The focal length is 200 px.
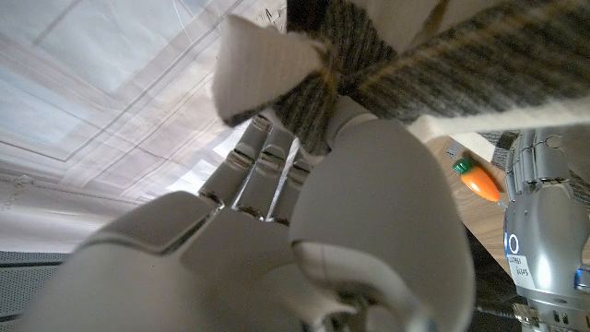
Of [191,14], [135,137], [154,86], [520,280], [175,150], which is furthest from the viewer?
[175,150]

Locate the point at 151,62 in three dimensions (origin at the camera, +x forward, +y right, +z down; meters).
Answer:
(0.289, -0.208, -0.145)

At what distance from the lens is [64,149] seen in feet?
1.036

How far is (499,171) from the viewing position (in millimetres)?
364

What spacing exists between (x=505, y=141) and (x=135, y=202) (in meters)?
0.703

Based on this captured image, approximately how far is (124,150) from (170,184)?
0.122m

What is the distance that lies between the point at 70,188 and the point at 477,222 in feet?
2.872

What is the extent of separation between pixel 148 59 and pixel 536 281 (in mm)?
527

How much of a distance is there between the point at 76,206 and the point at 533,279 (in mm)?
684

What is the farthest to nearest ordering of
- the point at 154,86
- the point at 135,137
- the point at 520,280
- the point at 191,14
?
the point at 135,137
the point at 154,86
the point at 191,14
the point at 520,280

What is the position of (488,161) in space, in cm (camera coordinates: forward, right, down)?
(37.0, 34.3, -1.9)

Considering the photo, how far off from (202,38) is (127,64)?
10.4 centimetres

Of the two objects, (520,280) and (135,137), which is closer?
(520,280)

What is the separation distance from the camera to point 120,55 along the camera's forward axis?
268 millimetres

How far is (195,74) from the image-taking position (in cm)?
33.0

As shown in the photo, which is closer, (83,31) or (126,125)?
(83,31)

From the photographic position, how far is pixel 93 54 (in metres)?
0.255

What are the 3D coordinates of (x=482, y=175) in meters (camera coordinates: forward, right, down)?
(0.381, 0.342, 0.004)

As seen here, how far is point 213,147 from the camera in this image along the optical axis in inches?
17.68

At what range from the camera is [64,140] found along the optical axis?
30.6 cm

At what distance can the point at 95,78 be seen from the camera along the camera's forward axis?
27.2cm

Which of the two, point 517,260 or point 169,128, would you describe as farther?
point 169,128

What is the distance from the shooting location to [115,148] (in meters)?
0.350
